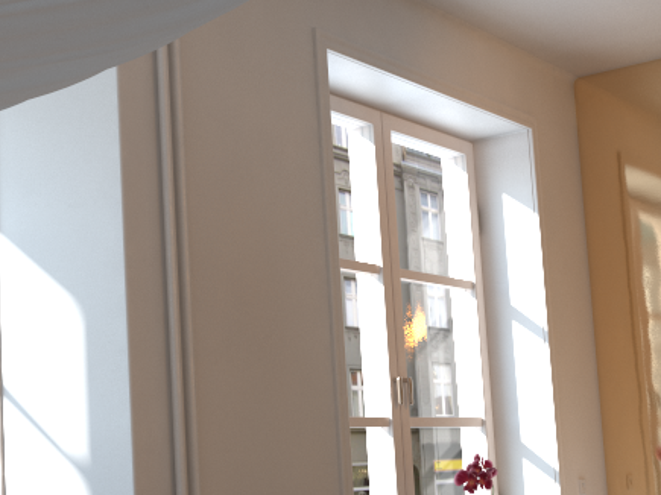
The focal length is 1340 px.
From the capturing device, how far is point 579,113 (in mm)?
5734

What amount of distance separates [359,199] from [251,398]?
946 inches

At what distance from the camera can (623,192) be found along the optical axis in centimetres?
559

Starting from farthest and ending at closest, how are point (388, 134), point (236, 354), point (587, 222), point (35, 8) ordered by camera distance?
1. point (587, 222)
2. point (388, 134)
3. point (236, 354)
4. point (35, 8)

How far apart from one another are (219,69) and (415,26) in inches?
46.4

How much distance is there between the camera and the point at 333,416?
154 inches

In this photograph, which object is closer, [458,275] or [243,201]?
[243,201]

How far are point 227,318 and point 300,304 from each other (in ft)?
1.15

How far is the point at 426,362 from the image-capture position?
175ft

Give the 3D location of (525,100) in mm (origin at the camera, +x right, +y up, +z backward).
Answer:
(748, 565, -5332)

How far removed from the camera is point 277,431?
12.0ft

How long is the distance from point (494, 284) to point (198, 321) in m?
2.13

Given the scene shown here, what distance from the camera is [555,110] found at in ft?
18.3

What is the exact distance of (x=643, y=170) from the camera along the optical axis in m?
5.56

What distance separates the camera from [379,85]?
4.58 metres

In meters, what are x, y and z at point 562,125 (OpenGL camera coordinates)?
(0.94, 0.50, -5.62)

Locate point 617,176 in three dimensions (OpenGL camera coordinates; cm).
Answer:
(116, 28, -561)

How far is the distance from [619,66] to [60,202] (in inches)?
117

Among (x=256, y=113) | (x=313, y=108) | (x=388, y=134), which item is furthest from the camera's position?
(x=388, y=134)

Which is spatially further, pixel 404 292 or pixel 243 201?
pixel 404 292

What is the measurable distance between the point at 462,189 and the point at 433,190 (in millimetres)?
40231

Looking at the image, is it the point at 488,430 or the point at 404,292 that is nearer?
the point at 488,430

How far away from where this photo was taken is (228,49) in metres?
3.73
